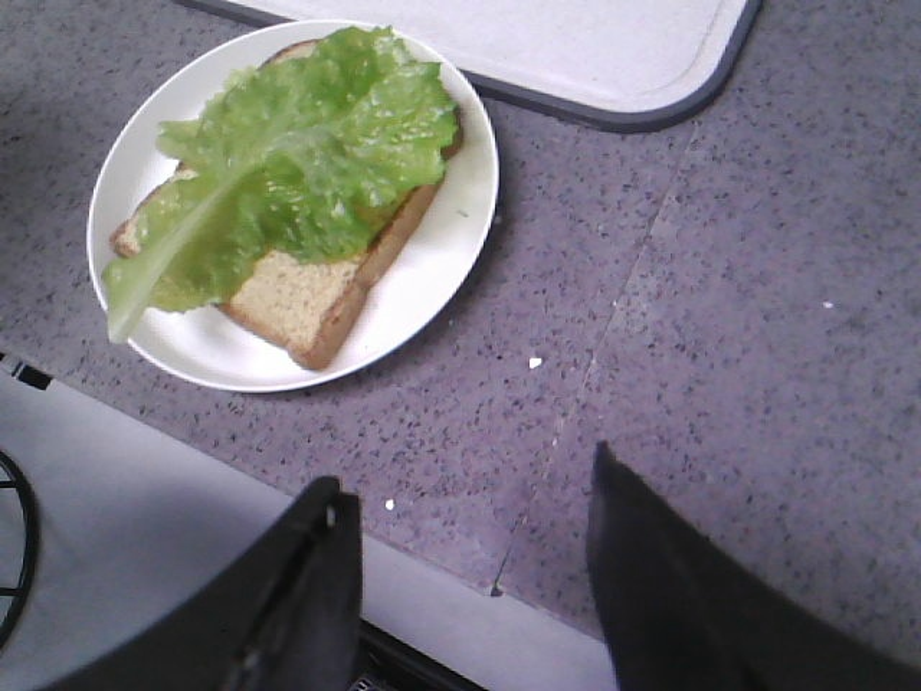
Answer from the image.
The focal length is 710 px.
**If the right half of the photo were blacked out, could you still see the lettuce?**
yes

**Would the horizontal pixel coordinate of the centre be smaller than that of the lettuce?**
no

